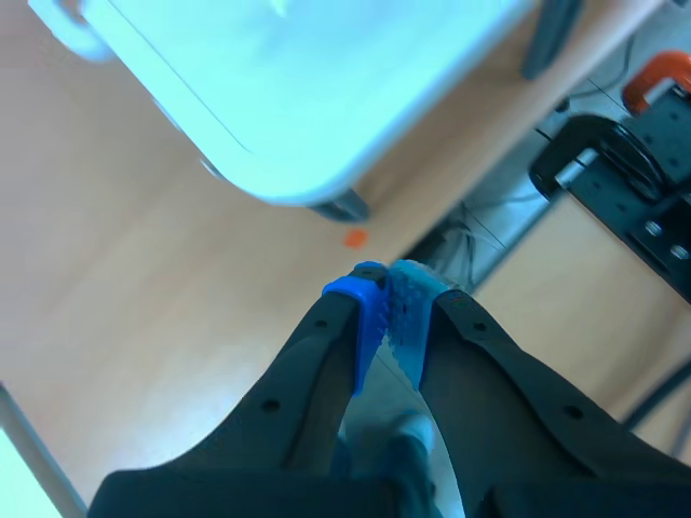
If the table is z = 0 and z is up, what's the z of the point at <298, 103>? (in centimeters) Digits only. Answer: 22.6
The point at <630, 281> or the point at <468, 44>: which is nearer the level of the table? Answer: point at <630, 281>
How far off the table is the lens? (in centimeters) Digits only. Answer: 46.0
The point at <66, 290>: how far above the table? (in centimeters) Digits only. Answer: 0.0
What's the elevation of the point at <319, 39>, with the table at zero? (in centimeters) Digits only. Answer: 22.4
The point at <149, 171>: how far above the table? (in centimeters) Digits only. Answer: 0.0
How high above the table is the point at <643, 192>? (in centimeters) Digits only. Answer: 3.0
